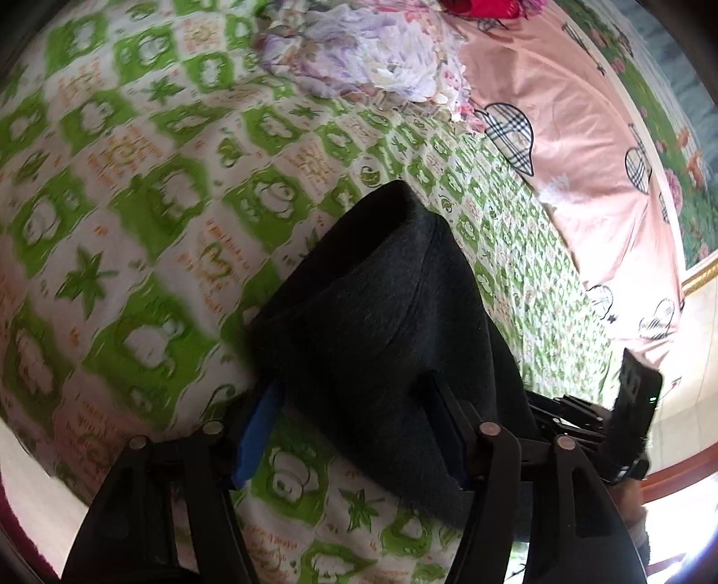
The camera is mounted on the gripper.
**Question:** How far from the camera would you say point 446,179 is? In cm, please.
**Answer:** 29.9 centimetres

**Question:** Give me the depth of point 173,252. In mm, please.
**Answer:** 95 millimetres

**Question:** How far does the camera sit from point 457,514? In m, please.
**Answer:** 0.115 metres

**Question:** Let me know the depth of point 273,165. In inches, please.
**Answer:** 5.6 inches

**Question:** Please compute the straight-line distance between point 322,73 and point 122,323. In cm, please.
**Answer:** 27.3 centimetres

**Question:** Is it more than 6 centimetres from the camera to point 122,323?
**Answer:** yes

